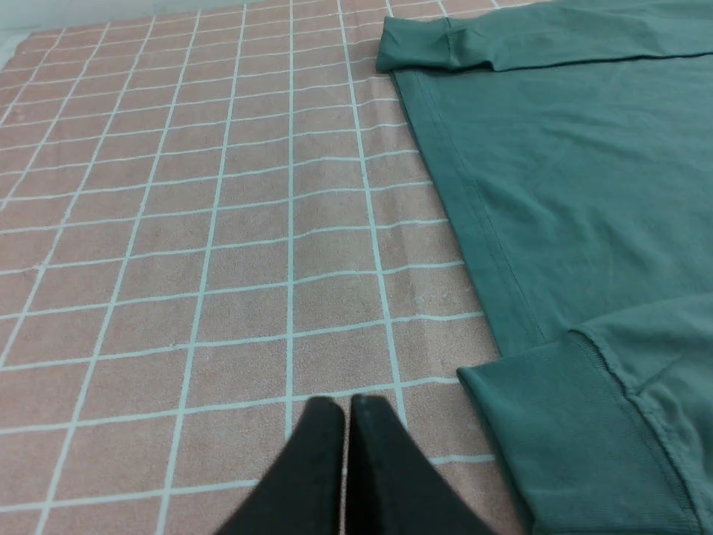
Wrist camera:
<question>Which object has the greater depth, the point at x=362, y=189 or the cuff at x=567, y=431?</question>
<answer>The point at x=362, y=189, I'd say.</answer>
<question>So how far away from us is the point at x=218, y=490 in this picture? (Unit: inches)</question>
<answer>10.2in from the camera.</answer>
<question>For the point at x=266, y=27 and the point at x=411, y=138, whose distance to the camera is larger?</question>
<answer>That's the point at x=266, y=27.</answer>
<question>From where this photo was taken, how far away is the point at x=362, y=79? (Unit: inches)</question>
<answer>It's 21.0in away.</answer>
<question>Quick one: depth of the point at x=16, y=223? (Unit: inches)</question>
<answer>Roughly 15.9in from the viewpoint.</answer>
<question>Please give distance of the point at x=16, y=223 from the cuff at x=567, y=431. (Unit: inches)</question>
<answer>~13.1in</answer>
